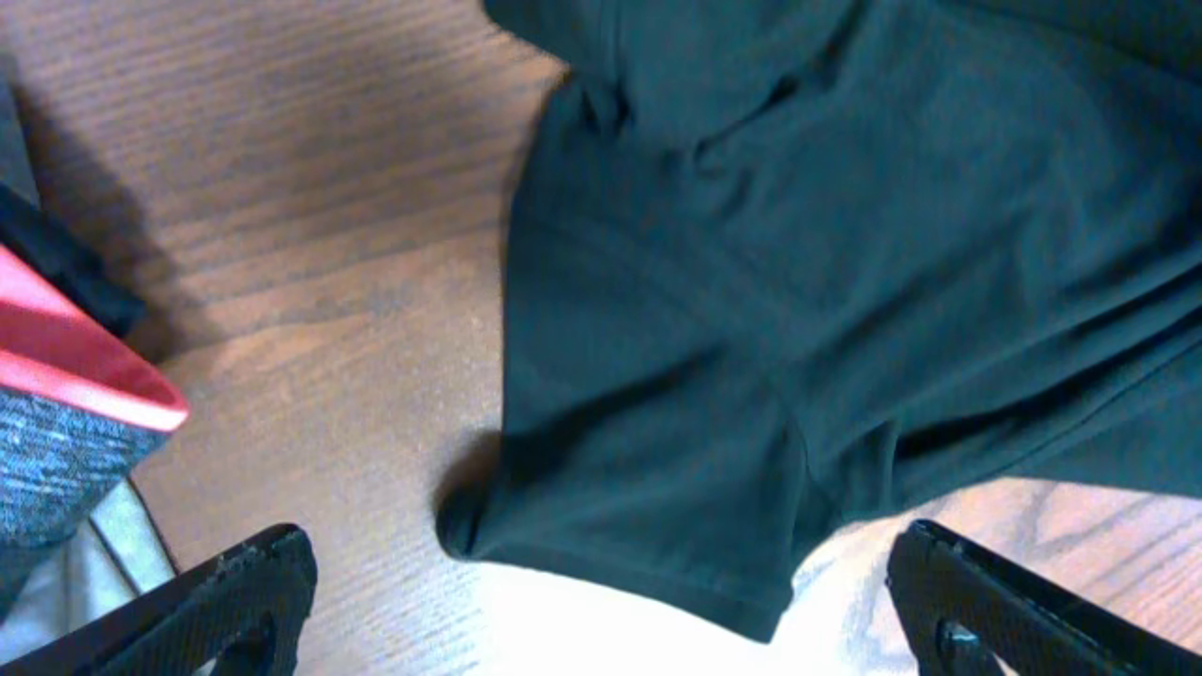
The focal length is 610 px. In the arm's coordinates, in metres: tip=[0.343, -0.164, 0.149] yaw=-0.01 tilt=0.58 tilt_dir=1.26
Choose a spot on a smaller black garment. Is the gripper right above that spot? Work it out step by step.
Smaller black garment: at (34, 235)
Spot straight below the gripper: (529, 456)
Offset right in the picture ≈ -0.149 m
Offset up in the picture ≈ 0.071 m
Picture right, in the arm's axes = (cos(yaw), sin(yaw)) = (cos(-0.01), sin(-0.01)) = (1.000, -0.010)
Picture up, in the arm's axes = (-sin(yaw), cos(yaw)) = (0.010, 1.000)
Move = offset right * picture right + offset up * picture up = -0.149 * (1.000, -0.010) + 0.071 * (0.010, 1.000) = (-0.148, 0.072) m
Goal = tip + move = (0.343, -0.164) + (-0.148, 0.072) = (0.195, -0.092) m
Length of the move = sqrt((-0.148)^2 + 0.072^2) = 0.165 m
Lined up (within 0.02 m)? 0.165 >= 0.02, so no
